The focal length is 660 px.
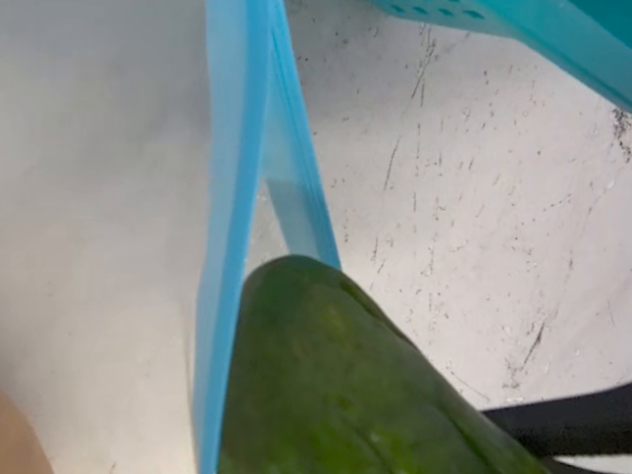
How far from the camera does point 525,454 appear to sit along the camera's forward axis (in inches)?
5.45

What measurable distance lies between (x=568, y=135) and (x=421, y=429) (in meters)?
0.242

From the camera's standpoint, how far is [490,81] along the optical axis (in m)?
0.301

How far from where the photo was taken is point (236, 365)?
12.5 cm

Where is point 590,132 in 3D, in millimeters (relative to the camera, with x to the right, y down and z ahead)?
(127, -48, 339)

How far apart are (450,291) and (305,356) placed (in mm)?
189

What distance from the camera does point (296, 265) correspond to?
0.132 metres

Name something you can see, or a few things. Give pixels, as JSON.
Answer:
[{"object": "zipper", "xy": [231, 98]}]

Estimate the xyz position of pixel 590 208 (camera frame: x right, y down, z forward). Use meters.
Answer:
(0.128, -0.015, 0.345)

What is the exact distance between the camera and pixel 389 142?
0.902ft

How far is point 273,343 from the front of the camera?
0.124 meters

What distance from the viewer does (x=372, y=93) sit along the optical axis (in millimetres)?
268

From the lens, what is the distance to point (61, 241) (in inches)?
8.14

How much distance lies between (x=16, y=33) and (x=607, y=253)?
0.961 ft

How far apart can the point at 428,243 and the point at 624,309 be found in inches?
5.29
